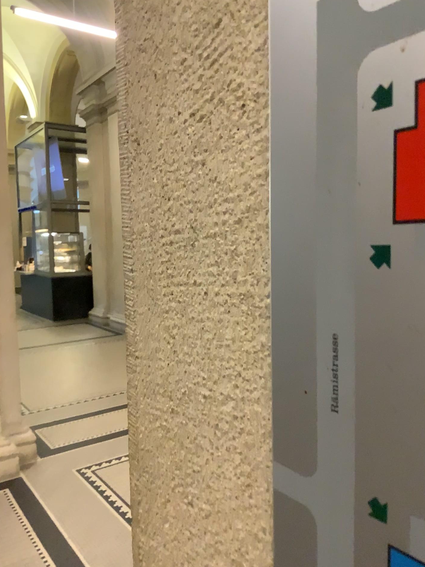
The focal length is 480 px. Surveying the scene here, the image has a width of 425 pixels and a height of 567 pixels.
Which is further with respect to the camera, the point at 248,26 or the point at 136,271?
the point at 136,271

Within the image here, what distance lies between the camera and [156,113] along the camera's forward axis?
37 centimetres

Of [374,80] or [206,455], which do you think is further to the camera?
[206,455]

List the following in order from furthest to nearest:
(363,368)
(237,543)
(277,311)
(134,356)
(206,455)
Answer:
(134,356) > (206,455) > (237,543) > (277,311) > (363,368)

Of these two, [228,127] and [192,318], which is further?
[192,318]

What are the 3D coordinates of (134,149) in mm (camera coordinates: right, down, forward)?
(-66, -113, 404)

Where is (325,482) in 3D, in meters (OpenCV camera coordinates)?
(0.06, 0.10, 0.24)

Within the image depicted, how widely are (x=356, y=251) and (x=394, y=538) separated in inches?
5.0

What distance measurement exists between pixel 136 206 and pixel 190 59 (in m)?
0.13

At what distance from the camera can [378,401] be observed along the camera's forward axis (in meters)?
0.21

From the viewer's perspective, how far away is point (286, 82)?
0.79 feet

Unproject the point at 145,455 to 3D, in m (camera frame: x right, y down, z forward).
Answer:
(-0.06, 0.15, 0.43)

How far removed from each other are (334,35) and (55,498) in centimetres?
341

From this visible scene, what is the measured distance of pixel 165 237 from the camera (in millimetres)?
371

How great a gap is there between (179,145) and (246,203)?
88 millimetres

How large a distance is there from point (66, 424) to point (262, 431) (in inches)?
169

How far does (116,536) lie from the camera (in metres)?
2.66

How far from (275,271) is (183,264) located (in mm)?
109

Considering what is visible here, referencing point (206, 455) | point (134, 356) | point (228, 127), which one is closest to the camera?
point (228, 127)

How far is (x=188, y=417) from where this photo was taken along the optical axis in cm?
37

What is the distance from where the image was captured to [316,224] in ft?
0.76

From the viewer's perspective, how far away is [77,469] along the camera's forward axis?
137 inches

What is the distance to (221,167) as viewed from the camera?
310mm
